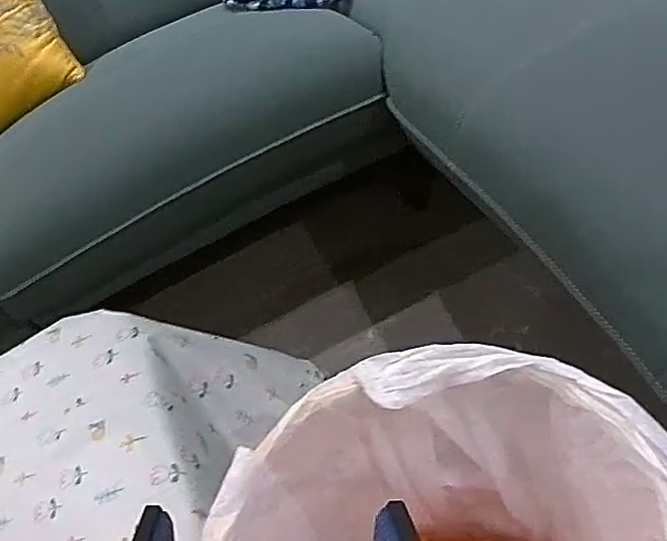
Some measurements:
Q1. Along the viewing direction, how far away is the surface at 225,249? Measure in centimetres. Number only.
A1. 125.4

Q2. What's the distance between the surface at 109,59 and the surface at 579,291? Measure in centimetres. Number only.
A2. 96.8

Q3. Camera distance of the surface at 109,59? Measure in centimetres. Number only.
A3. 112.1

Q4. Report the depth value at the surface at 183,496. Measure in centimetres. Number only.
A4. 36.9

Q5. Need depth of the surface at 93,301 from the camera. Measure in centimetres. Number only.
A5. 93.5

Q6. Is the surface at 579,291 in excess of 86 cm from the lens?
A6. nope

